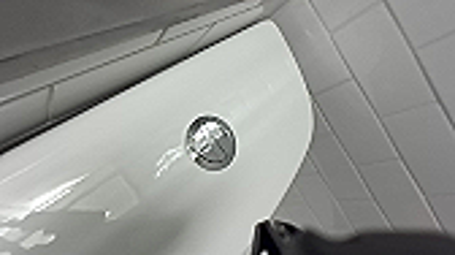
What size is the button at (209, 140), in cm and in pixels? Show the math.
Actual size ~ 5.7 cm
Edge pixels: (209, 115), (209, 169)
Apparent size = 169 - 115 = 54 px
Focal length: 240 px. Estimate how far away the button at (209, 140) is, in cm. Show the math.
Depth = focal length * actual size / apparent size = 240 * 5.7 / 54 = 25.3 cm
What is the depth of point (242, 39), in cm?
32.1
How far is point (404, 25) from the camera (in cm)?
30.6
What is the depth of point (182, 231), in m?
0.210
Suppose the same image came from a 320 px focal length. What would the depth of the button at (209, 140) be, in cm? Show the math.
Depth = focal length * actual size / apparent size = 320 * 5.7 / 54 = 33.8 cm
